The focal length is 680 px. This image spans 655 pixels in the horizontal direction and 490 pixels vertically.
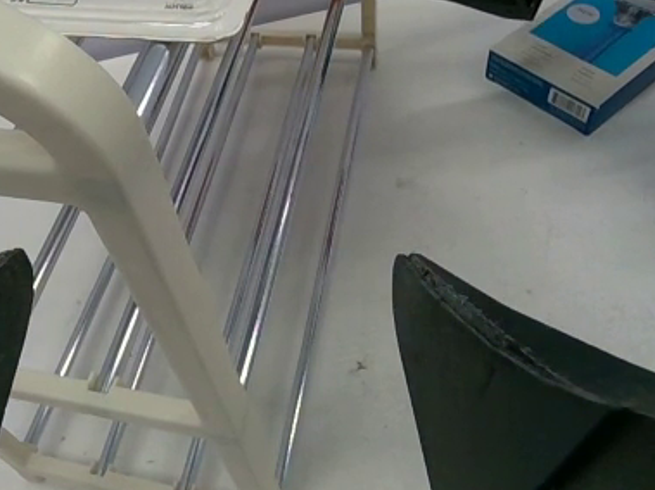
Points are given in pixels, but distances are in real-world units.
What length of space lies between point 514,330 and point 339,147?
52.1 centimetres

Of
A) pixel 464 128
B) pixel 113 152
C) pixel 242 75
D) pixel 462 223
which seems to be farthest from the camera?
pixel 242 75

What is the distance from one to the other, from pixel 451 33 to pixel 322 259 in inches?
11.70

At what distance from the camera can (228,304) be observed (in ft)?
1.740

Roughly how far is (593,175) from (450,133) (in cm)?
12.0

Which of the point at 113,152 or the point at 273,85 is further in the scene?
the point at 273,85

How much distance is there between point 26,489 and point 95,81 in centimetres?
41.4

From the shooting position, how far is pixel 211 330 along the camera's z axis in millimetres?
220

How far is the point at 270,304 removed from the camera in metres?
0.527

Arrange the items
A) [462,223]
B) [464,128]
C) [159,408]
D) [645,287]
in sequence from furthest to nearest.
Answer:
[464,128]
[462,223]
[645,287]
[159,408]

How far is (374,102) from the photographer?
0.646 m

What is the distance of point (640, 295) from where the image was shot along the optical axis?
520mm

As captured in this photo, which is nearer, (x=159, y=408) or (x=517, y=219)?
(x=159, y=408)

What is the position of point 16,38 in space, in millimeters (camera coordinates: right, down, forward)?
(-60, -40, 122)

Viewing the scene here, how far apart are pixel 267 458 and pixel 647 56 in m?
0.488

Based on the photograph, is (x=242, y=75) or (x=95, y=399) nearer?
(x=95, y=399)

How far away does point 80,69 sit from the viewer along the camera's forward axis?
0.129m

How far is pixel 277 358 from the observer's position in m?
0.505

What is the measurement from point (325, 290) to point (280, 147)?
148 millimetres

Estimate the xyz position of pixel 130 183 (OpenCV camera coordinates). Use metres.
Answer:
(-0.044, -0.014, 0.146)

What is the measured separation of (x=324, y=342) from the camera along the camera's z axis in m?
0.511

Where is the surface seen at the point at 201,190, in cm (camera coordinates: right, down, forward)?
(-11.1, -4.8, 59.0)

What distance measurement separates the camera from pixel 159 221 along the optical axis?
164mm
